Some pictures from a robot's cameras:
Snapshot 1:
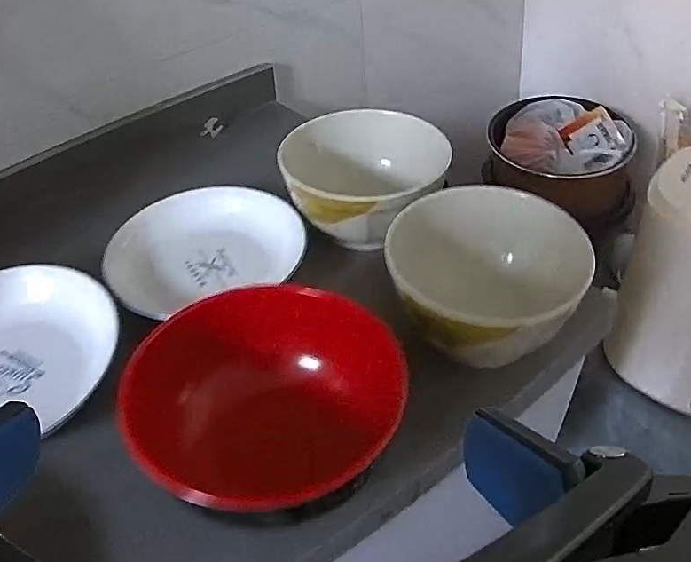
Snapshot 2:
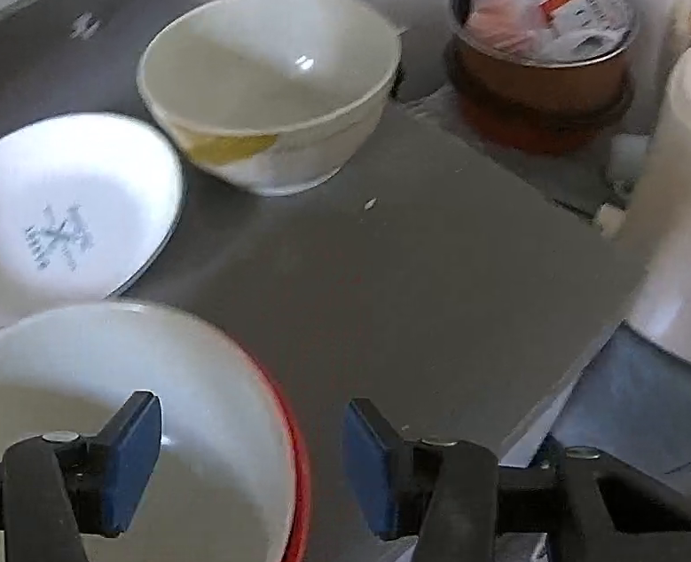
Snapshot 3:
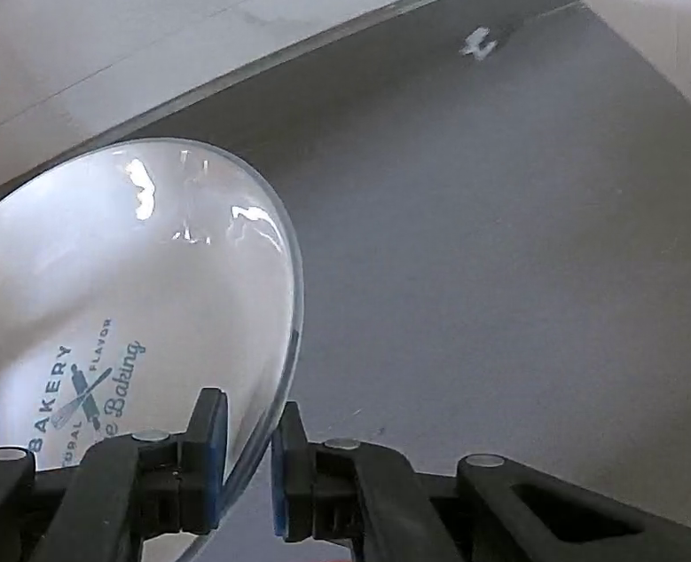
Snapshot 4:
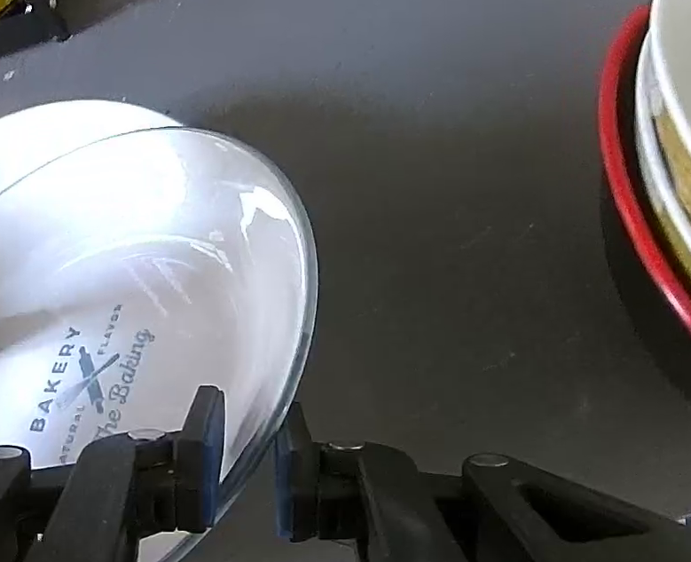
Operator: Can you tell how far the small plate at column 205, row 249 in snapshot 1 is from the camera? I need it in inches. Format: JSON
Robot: {"answer_in": 22.7}
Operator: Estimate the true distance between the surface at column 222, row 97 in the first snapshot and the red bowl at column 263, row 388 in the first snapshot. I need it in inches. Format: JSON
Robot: {"answer_in": 17.3}
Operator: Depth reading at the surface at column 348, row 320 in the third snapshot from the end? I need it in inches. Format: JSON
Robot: {"answer_in": 13.3}
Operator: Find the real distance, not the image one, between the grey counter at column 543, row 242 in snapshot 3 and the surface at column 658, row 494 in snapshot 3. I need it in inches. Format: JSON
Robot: {"answer_in": 6.1}
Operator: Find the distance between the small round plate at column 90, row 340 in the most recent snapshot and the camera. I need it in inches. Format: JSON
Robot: {"answer_in": 7.4}
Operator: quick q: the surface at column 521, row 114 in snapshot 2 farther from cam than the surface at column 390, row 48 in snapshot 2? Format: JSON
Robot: {"answer": true}
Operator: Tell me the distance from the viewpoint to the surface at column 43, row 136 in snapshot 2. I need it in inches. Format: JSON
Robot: {"answer_in": 15.4}
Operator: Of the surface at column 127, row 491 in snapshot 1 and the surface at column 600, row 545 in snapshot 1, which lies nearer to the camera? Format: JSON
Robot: {"answer": "surface at column 600, row 545 in snapshot 1"}
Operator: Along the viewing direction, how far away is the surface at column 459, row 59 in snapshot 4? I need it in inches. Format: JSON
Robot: {"answer_in": 11.4}
